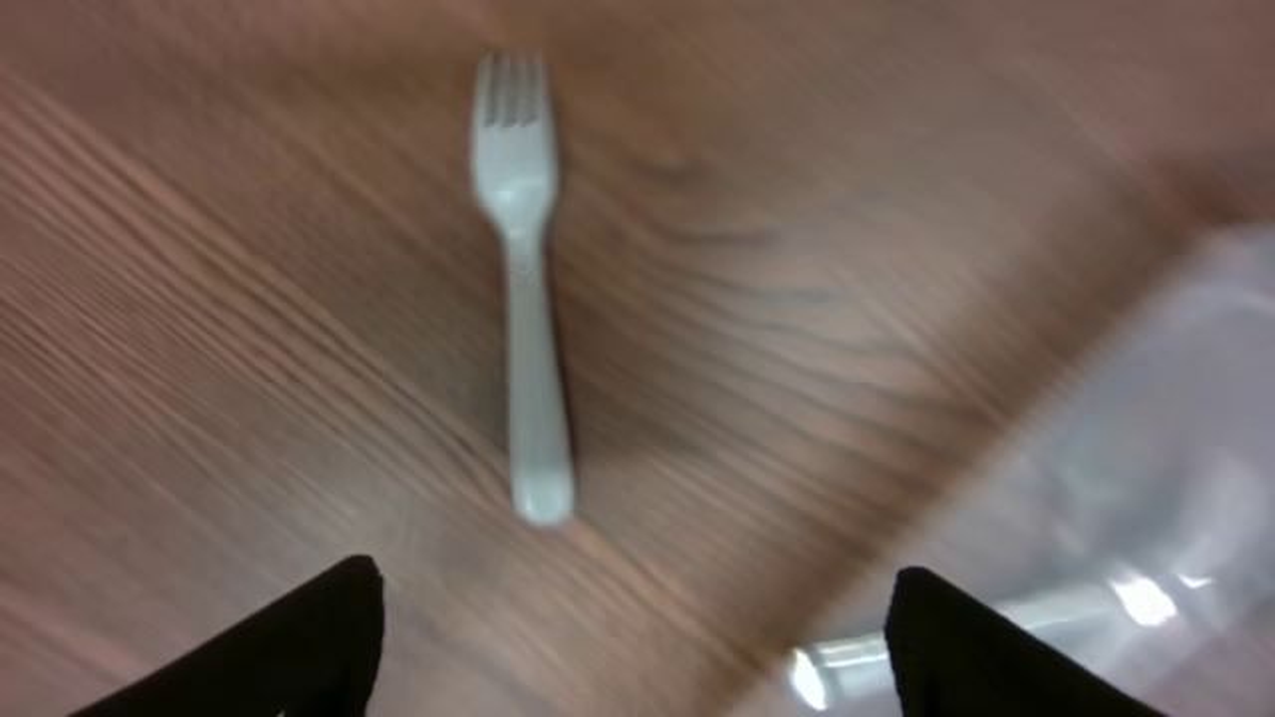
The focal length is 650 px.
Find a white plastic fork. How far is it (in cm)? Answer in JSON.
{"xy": [514, 156], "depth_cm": 21.4}
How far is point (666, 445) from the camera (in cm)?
23.6
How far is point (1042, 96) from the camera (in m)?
0.212
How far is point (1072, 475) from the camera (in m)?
0.235
